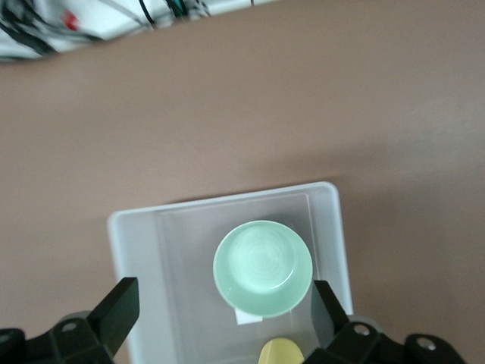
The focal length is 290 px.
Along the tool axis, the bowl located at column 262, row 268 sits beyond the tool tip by 23 centimetres.
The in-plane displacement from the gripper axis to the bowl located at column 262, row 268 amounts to 3 centimetres to the right and 7 centimetres down.
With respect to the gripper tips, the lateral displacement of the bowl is 3 centimetres to the right.
